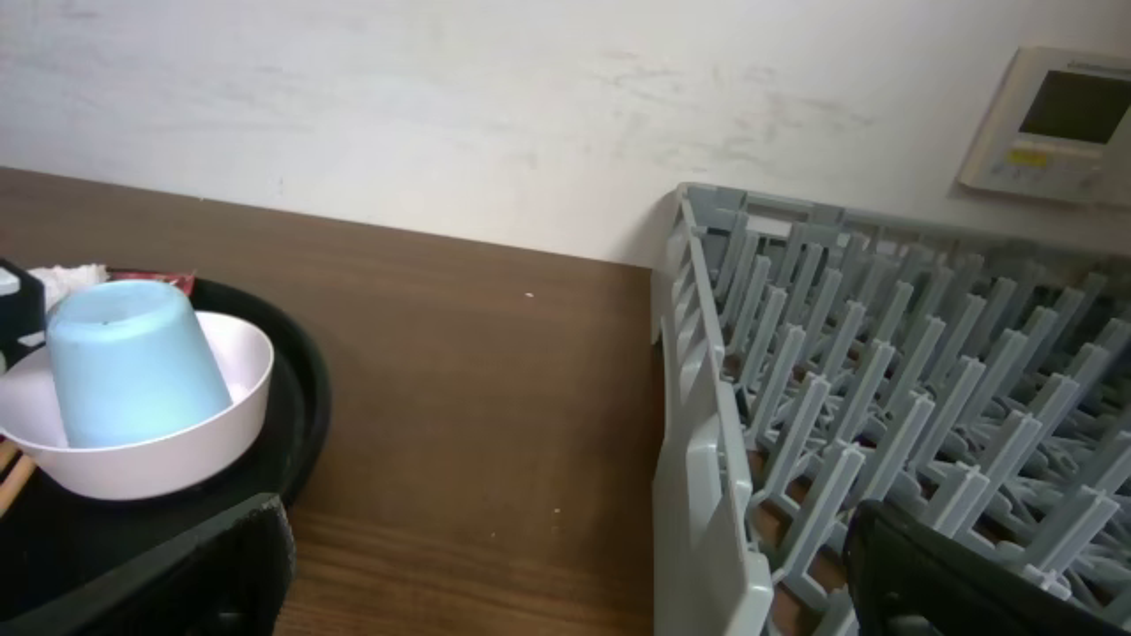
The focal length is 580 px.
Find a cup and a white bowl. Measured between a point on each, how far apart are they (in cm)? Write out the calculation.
Cup: pixel (135, 370), depth ~ 26.4 cm
White bowl: pixel (135, 470), depth ~ 26.9 cm
Offset across the image ~ 4.8 cm
Depth offset = 26.9 - 26.4 = 0.5 cm
Straight-line distance = sqrt(offset across the image**2 + depth offset**2) = sqrt(4.8**2 + 0.5**2) = 4.8 cm
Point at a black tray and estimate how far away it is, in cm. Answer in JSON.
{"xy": [73, 536], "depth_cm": 26.6}
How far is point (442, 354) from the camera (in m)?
0.434
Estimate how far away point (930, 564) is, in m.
0.073
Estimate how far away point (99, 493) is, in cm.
27.0
